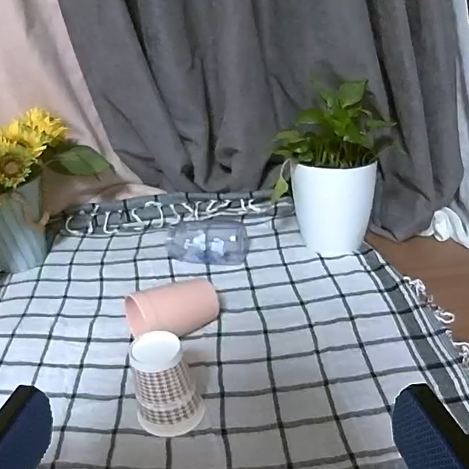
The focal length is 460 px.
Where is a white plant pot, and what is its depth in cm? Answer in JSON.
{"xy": [334, 199], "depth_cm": 65.9}
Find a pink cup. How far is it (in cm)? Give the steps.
Pixel: (173, 306)
Edge pixels: (127, 322), (219, 299)
Size in pixels = sqrt((219 - 127)^2 + (322 - 299)^2) = 95 px
Actual size ≈ 12.3 cm
Distance = focal length * actual size / size in pixels = 460 * 12.3 / 95 = 59.6 cm
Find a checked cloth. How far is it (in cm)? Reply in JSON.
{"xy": [289, 421], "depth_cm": 43.8}
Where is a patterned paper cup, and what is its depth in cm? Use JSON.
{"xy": [168, 384], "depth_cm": 41.1}
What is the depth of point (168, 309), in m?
0.537
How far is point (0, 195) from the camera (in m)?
0.656
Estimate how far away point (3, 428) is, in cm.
8.7
